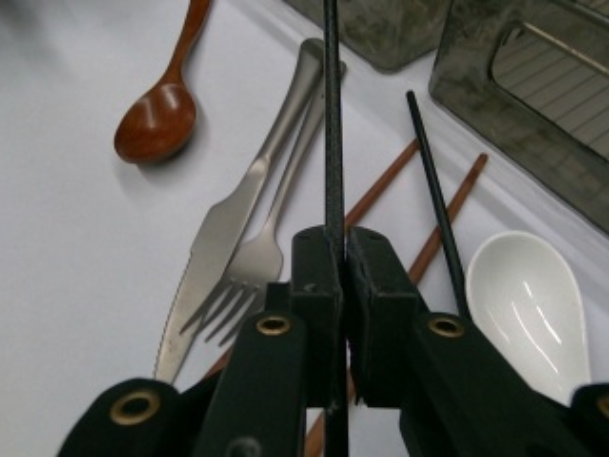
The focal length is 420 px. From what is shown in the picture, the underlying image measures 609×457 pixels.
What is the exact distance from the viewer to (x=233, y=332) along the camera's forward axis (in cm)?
17.0

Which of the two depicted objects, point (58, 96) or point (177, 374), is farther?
point (58, 96)

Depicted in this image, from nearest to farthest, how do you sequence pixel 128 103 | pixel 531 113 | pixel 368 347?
pixel 368 347
pixel 531 113
pixel 128 103

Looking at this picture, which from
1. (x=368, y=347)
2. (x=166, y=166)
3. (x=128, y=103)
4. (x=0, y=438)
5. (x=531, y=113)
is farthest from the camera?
(x=128, y=103)

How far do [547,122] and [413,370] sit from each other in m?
0.156

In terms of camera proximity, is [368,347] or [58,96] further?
[58,96]

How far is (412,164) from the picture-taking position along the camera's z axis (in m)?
0.213

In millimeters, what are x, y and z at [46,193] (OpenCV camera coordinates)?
(-138, -19, 217)

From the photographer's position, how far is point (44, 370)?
0.165m

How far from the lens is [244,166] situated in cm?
21.7

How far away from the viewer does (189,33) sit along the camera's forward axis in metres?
0.274

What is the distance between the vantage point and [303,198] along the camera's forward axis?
20.5 cm

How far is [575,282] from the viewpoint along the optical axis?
160mm

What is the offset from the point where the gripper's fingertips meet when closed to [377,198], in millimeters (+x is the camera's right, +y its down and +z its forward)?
(29, -21, 89)

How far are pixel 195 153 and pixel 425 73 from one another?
0.472 feet

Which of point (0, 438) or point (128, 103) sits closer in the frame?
point (0, 438)

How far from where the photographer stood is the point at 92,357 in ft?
0.547

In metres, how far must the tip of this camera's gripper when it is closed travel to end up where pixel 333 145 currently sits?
0.029

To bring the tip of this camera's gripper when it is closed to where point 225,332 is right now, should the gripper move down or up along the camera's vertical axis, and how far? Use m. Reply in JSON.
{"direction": "down", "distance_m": 0.036}

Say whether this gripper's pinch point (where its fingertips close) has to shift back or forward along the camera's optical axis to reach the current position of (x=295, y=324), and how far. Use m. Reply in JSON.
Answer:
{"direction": "back", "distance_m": 0.044}

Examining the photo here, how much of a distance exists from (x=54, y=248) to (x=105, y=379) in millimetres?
75

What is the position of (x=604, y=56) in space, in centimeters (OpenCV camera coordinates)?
(10.6, -6.1, 14.8)

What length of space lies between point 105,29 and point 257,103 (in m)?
0.149

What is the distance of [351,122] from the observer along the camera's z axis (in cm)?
23.1

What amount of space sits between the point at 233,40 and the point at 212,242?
160 mm

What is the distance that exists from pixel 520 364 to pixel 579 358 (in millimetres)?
21

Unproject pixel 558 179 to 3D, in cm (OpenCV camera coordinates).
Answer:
(11.5, -2.2, 19.0)
